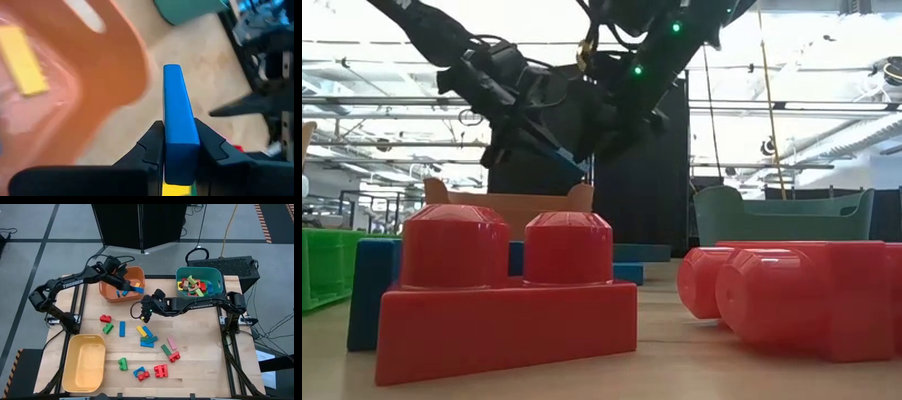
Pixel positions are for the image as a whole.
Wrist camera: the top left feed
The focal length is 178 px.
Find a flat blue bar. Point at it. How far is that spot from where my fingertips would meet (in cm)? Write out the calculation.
Where the fingertips would meet: at (171, 131), depth ≈ 11.0 cm
Flat blue bar: at (176, 104), depth ≈ 9.8 cm
Ahead = object depth − fingertip depth = 9.8 − 11.0 = -1.2 cm
Right of the fingertips ≈ 0.2 cm
Down from the fingertips ≈ -1.7 cm
Distance = √(ahead² + right² + down²) = √((-1.2)² + 0.2² + (-1.7)²) = 2.1 cm
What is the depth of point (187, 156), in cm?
7.5
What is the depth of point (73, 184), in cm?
3.5
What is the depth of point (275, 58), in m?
0.202
